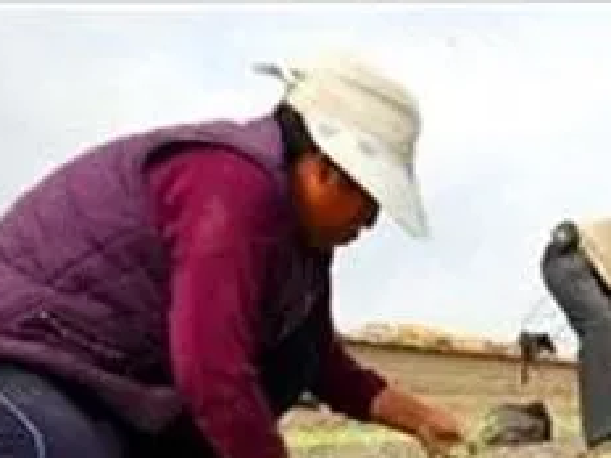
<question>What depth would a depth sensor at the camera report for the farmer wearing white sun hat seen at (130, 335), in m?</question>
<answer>3.79</answer>
